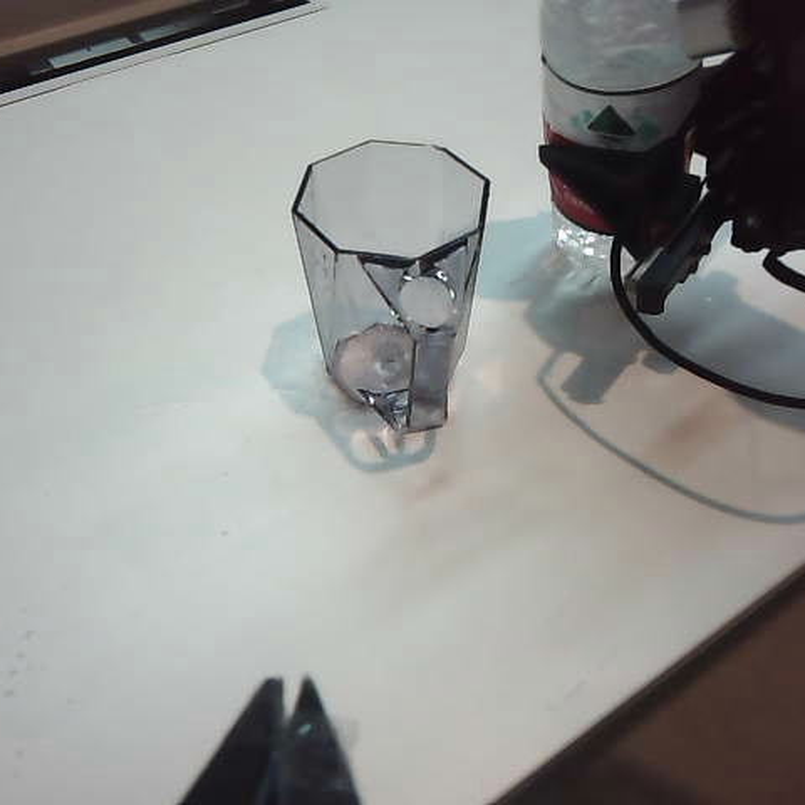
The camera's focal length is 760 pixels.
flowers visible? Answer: no
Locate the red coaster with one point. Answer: red coaster not visible
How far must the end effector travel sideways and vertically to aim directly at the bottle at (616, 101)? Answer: right: 11 centimetres / up: 4 centimetres
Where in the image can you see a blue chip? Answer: not in view
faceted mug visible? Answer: yes
